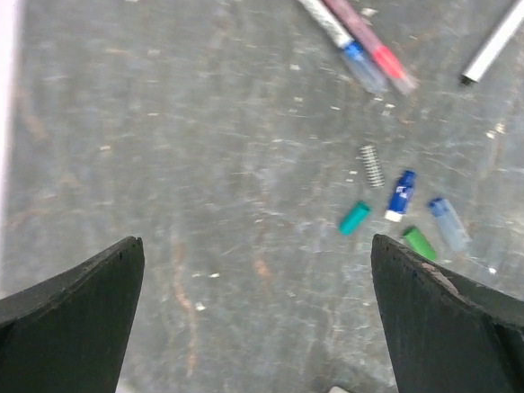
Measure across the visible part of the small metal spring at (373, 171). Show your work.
Actual size ~ 3.6 cm
Opposite edges: (366, 145), (378, 187)
Size in pixels = sqrt((378 - 366)**2 + (187 - 145)**2) = 44 px
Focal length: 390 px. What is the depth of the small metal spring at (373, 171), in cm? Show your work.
Distance = focal length * actual size / size in pixels = 390 * 3.6 / 44 = 31.9 cm
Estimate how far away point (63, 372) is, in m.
0.087
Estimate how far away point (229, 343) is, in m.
0.429
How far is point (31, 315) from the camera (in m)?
0.077
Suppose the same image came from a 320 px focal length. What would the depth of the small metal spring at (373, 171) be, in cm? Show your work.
Distance = focal length * actual size / size in pixels = 320 * 3.6 / 44 = 26.2 cm
